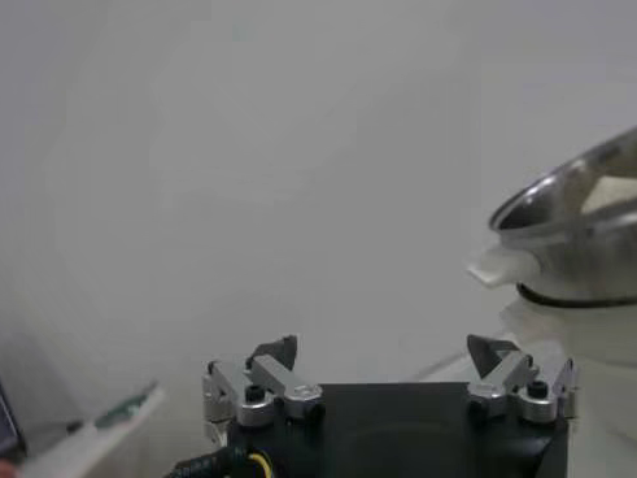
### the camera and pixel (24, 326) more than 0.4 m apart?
yes

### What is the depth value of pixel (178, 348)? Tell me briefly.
Its depth is about 0.764 m.

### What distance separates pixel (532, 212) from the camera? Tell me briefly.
Pixel (532, 212) sits about 0.467 m away.

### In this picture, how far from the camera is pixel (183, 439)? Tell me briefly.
About 0.780 m.

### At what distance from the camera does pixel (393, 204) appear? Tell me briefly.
Maybe 0.680 m.

